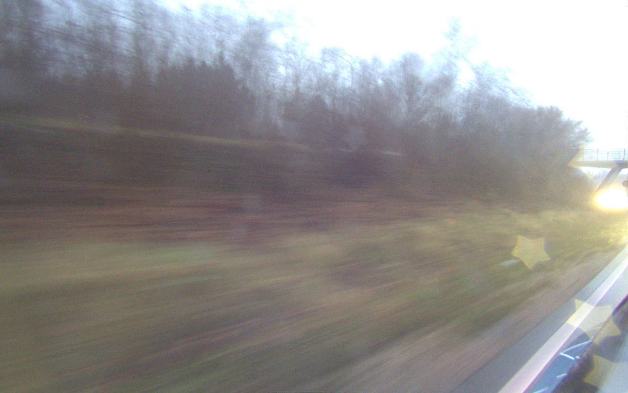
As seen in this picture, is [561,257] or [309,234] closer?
[309,234]

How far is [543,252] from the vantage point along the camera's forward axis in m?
8.65

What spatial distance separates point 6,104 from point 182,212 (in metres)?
2.76

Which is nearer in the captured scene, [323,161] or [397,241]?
[397,241]

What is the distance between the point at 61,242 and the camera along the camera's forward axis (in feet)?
12.3

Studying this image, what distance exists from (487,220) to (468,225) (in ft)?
4.65

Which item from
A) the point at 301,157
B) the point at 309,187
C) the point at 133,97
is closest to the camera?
the point at 133,97

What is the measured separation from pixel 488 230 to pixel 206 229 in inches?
345

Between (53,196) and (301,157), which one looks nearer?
(53,196)

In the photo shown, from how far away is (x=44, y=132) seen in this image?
4438 mm

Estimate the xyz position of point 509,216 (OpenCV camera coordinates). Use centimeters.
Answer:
(806, 94, 1309)

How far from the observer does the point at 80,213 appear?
444 cm

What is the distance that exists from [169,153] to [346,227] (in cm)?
379

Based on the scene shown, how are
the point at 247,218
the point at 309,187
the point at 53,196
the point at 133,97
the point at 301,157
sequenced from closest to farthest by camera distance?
the point at 53,196 → the point at 133,97 → the point at 247,218 → the point at 309,187 → the point at 301,157

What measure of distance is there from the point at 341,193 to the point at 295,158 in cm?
148

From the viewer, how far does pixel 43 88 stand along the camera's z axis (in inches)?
164

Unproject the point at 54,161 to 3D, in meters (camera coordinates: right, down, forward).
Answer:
(-3.85, -0.46, 4.89)

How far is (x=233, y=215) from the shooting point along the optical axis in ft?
19.2

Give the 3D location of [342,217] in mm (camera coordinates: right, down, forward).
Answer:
(744, 533, 7381)

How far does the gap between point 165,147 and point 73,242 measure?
86.9 inches

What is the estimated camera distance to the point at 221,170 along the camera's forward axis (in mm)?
6930

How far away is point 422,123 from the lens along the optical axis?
11655mm

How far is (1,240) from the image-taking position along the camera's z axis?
3553mm
